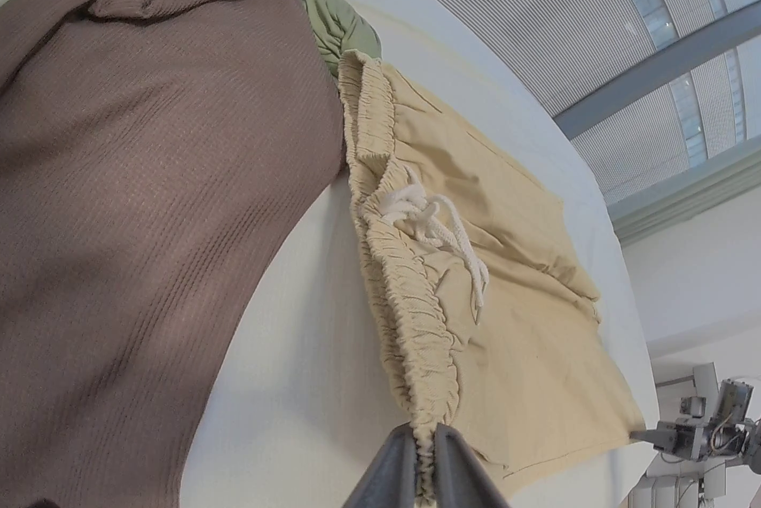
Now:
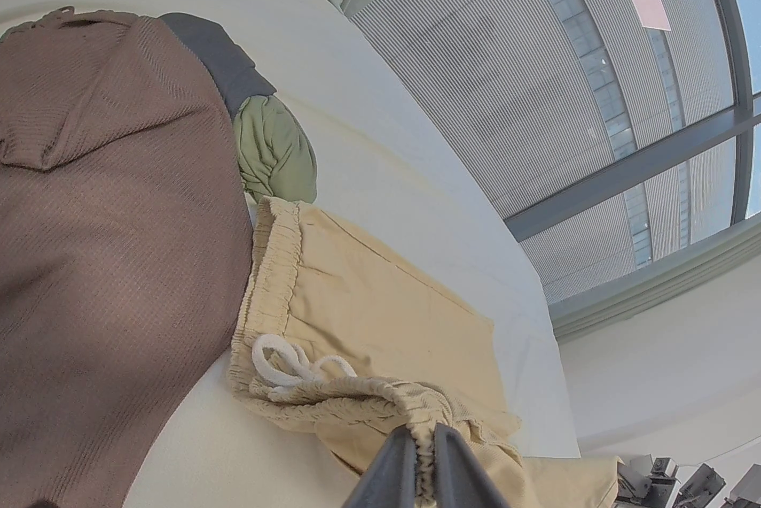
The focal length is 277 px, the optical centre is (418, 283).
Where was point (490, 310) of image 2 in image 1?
[554, 193]
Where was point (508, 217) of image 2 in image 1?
[554, 116]
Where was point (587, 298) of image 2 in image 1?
[643, 199]
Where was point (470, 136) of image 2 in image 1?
[501, 36]
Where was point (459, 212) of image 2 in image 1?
[507, 102]
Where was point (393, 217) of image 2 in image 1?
[452, 95]
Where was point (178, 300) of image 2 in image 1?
[290, 118]
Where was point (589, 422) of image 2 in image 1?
[651, 329]
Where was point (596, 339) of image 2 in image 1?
[654, 244]
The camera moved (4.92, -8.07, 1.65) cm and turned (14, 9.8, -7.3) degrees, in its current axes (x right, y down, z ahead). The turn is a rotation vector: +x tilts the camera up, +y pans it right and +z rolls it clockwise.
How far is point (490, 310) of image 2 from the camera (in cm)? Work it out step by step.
Match in image 1: (554, 193)
Lens distortion: too large to triangulate
Depth ≈ 61.8 cm
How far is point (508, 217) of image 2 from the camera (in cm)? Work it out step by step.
Match in image 1: (554, 116)
Lens distortion: too large to triangulate
Depth ≈ 151.6 cm
